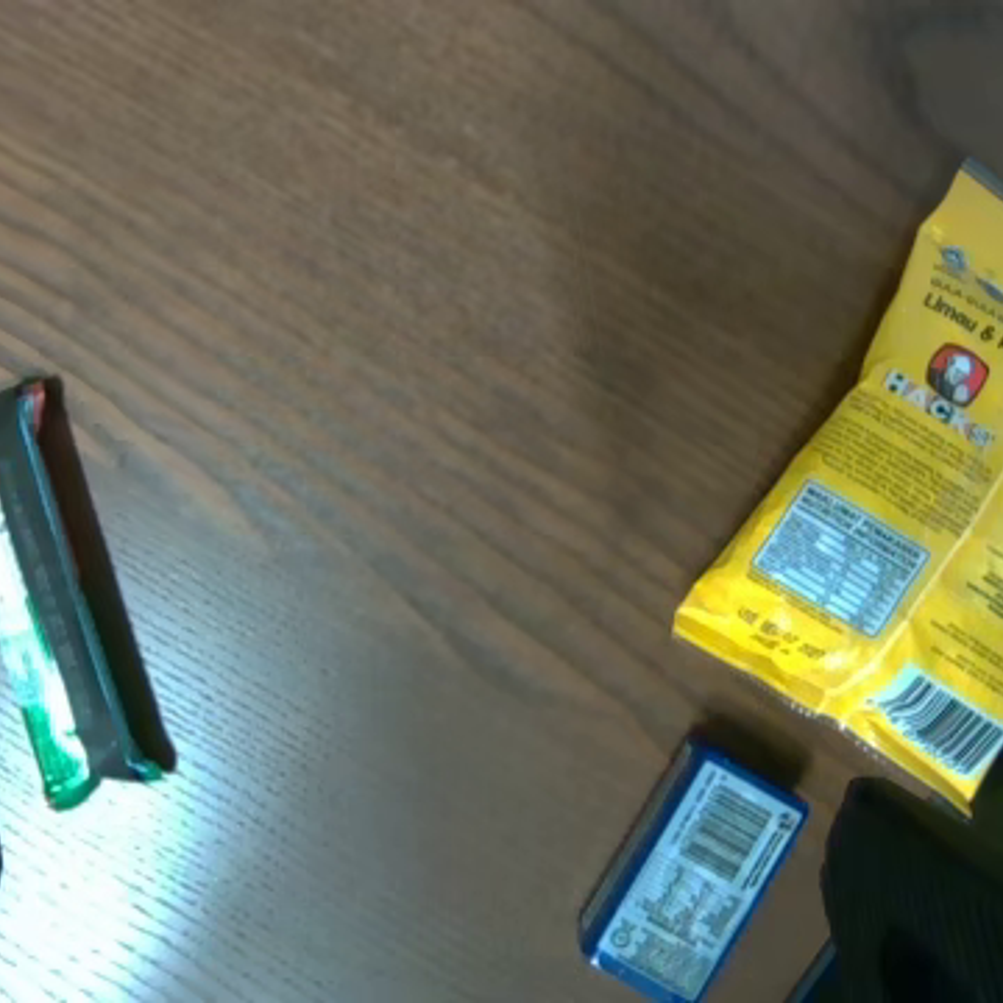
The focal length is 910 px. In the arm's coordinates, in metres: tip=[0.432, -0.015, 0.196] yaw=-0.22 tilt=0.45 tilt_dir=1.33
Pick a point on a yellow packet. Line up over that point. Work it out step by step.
Yellow packet: pixel (892, 589)
Where the gripper would land: (392, 602)
Offset right in the image ≈ 0.150 m
Offset up in the image ≈ 0.009 m
Image right, in the arm's axes = (cos(yaw), sin(yaw)) = (cos(-0.22), sin(-0.22)) = (0.976, -0.218)
Image up, in the arm's axes = (-sin(yaw), cos(yaw)) = (0.218, 0.976)
Move = offset right · image right + offset up · image up = 0.150 · (0.976, -0.218) + 0.009 · (0.218, 0.976) = (0.148, -0.024) m
Goal = tip + move = (0.432, -0.015) + (0.148, -0.024) = (0.580, -0.039) m
Distance to move = √(0.148² + (-0.024)²) = 0.150 m
Lined up before moving (within 0.02 m)? 0.150 ≥ 0.02, so no
